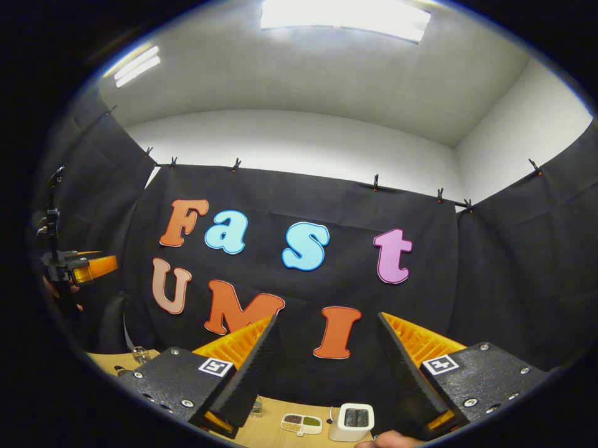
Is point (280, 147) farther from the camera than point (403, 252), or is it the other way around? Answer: point (280, 147)
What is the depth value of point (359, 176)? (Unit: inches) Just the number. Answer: 72.8
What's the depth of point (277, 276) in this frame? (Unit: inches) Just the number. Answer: 28.8
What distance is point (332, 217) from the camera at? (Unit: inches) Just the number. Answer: 31.5
